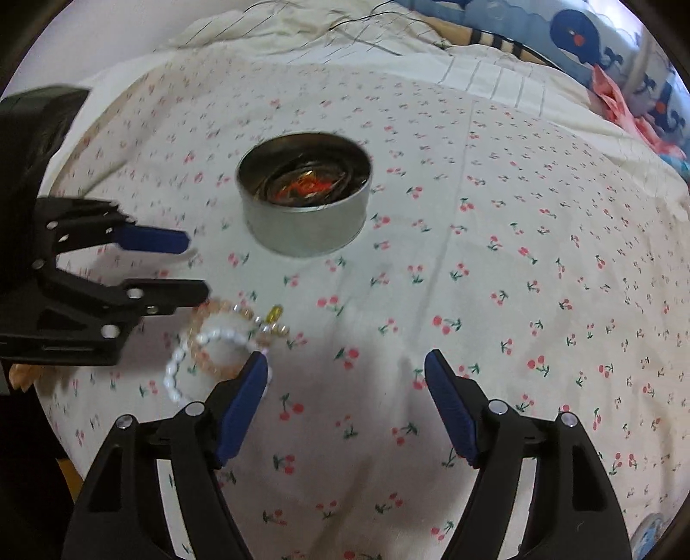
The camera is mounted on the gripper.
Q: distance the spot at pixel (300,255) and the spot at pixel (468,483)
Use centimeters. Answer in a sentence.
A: The distance of the spot at pixel (300,255) from the spot at pixel (468,483) is about 17.8 cm.
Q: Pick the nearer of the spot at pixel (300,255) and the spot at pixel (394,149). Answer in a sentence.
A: Comparing how far the spot at pixel (300,255) and the spot at pixel (394,149) are from the camera, the nearer is the spot at pixel (300,255).
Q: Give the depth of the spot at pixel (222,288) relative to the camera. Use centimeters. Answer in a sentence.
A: The camera's distance to the spot at pixel (222,288) comes out to 17.4 cm.
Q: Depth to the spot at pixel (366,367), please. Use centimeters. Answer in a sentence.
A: The spot at pixel (366,367) appears at a camera distance of 14.3 cm.
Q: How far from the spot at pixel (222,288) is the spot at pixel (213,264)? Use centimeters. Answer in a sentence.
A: The spot at pixel (213,264) and the spot at pixel (222,288) are 2.4 cm apart.
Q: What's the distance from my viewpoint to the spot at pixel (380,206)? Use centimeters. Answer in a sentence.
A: The spot at pixel (380,206) lies at roughly 20.5 cm from the camera.
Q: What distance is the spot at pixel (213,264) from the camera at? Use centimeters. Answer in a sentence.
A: The camera sees the spot at pixel (213,264) at a depth of 18.3 cm.
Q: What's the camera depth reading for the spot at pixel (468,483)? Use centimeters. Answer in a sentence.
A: The camera sees the spot at pixel (468,483) at a depth of 9.8 cm.
